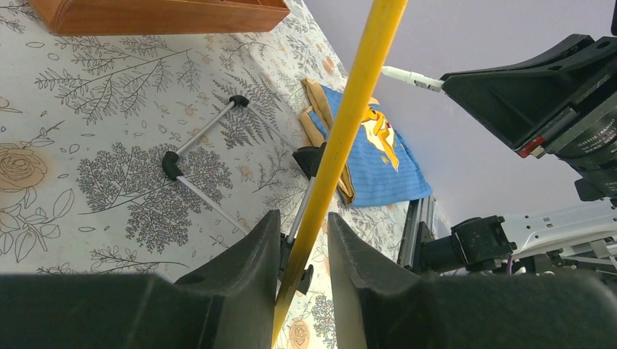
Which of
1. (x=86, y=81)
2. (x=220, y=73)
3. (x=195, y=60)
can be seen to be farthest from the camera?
(x=220, y=73)

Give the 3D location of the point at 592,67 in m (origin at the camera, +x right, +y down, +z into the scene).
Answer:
(0.210, -0.082, 0.230)

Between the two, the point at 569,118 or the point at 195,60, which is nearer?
the point at 569,118

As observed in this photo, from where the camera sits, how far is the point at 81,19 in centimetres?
23.3

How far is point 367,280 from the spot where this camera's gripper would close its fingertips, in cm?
8.0

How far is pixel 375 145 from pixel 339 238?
583mm

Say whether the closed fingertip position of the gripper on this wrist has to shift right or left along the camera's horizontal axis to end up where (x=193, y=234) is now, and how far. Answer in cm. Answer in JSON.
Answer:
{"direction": "left", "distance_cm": 9.1}

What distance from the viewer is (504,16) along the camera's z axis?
66.5 cm

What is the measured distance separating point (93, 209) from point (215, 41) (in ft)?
0.883

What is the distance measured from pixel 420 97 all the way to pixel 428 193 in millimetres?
249

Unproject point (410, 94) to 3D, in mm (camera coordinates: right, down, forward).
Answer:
(257, -215, 797)

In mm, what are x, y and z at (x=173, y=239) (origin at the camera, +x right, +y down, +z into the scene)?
(-103, 46, 235)

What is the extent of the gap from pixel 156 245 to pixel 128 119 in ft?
0.343

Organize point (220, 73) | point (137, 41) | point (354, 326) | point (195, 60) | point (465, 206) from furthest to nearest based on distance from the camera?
point (465, 206) > point (220, 73) > point (195, 60) > point (137, 41) > point (354, 326)

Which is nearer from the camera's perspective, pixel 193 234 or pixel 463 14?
pixel 193 234

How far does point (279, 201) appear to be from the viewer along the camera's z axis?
351 mm

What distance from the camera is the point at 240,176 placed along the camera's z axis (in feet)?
1.048

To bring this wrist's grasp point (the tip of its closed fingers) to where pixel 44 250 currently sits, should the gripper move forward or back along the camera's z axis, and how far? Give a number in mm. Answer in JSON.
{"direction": "forward", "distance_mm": 25}

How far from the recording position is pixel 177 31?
0.333 meters

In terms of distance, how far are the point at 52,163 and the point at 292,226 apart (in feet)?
0.703

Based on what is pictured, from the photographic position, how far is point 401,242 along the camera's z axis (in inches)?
22.60

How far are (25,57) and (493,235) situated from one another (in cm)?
61.2

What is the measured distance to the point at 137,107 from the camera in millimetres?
260

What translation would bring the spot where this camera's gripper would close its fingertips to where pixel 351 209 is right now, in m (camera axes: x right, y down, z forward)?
(0.066, 0.028, 0.327)

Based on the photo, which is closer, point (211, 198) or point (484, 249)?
point (211, 198)

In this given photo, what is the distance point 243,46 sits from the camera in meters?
0.435

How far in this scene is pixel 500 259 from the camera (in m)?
0.513
